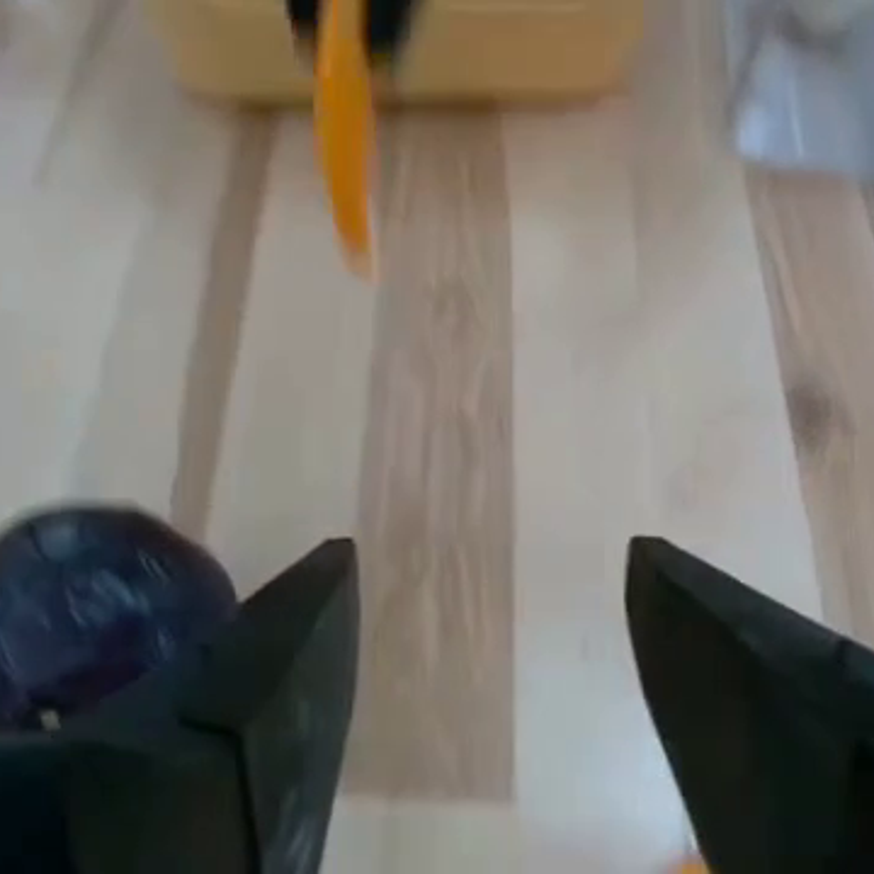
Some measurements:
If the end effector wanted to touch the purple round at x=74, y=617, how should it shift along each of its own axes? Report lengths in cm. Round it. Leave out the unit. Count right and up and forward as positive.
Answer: (-8, -4, 4)
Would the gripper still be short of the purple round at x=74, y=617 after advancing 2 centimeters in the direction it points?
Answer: yes
